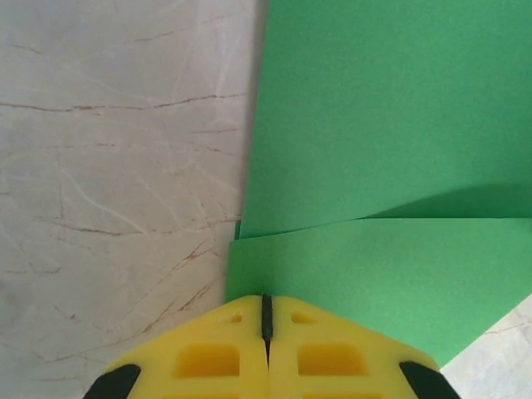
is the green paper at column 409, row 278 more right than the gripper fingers Yes
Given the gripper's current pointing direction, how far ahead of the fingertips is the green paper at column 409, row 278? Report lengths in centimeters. 1.3
